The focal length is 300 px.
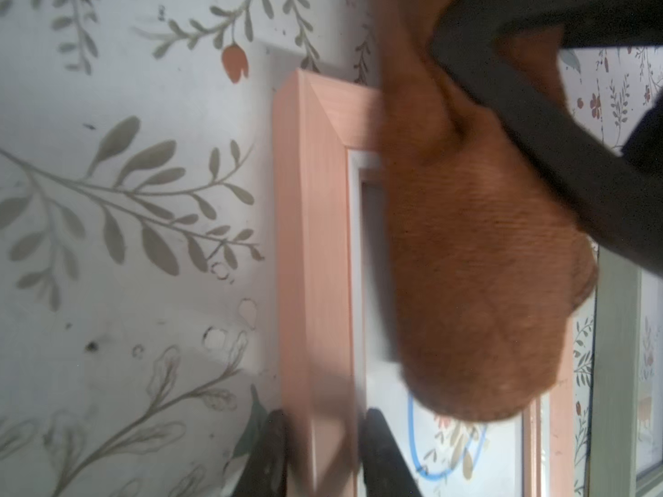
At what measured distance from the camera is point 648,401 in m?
0.23

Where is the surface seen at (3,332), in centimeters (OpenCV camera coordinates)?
(-7.1, 1.7, 6.6)

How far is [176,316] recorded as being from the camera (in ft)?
0.26

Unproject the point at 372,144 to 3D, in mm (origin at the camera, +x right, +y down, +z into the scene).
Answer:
(11, -27, 86)

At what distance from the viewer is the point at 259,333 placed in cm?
9.0

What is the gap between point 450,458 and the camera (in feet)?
0.38

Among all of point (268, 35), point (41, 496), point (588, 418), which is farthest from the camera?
point (588, 418)

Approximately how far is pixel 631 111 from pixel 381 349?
0.27 m

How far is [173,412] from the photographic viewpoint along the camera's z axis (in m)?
0.08

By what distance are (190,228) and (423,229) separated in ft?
0.21

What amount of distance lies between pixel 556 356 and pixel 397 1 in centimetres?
10.5

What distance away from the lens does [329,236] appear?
0.260ft

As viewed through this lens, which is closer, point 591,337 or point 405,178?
point 405,178

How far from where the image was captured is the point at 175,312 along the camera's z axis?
80 millimetres

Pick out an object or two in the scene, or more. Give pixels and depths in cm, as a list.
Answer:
- brown cloth (474, 290): 7.9 cm

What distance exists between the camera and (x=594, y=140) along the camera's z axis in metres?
0.07

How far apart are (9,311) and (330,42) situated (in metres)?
0.11

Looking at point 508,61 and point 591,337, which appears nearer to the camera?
point 508,61
